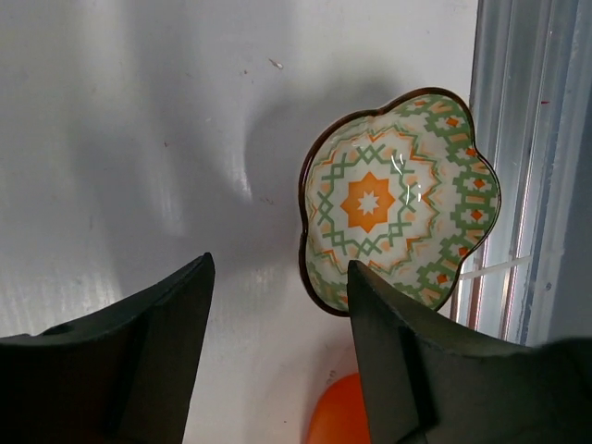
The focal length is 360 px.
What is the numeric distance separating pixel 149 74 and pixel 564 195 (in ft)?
0.849

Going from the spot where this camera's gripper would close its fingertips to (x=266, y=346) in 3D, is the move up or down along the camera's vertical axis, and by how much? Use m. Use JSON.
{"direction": "down", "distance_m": 0.045}

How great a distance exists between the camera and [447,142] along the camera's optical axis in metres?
0.160

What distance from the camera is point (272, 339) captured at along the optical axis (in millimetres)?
185

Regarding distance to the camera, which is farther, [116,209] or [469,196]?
[469,196]

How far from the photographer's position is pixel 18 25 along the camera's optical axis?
0.393 feet

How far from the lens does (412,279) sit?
0.176 meters

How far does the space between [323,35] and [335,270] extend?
10.5cm

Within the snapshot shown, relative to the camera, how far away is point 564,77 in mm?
213

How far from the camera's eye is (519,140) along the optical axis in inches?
8.37

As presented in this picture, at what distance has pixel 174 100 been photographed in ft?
0.467

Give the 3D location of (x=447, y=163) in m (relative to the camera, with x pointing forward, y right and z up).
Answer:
(0.167, 0.071, 0.028)

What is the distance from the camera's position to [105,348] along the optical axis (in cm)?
6.6

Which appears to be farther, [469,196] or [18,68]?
[469,196]

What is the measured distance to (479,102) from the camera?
19.6cm

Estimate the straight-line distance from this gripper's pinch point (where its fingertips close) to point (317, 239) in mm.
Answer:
27

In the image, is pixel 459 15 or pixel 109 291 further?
pixel 459 15

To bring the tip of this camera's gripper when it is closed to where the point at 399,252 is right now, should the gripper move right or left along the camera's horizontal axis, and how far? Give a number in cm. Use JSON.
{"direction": "right", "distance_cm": 5.9}

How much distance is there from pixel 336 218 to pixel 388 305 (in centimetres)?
8.4

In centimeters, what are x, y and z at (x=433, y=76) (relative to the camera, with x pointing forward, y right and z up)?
(18.2, 7.0, 7.5)

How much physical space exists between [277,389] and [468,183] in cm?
14.3

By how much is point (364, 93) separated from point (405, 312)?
0.117 m

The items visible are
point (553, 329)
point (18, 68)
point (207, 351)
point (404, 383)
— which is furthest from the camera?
point (553, 329)

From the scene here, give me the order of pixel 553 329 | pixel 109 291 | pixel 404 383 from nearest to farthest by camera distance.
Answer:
pixel 404 383 → pixel 109 291 → pixel 553 329

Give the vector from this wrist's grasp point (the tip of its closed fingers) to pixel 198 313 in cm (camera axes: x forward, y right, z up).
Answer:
(-2.3, -2.8, -1.3)

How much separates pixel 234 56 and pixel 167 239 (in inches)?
3.17

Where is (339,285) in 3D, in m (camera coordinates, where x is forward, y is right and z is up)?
(0.163, 0.020, -0.028)
